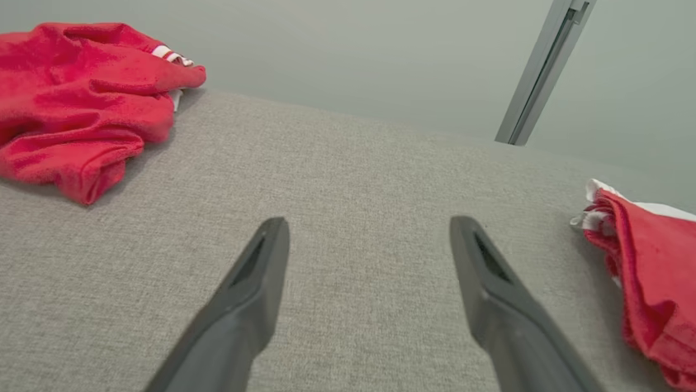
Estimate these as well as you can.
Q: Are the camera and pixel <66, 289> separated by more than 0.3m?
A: no
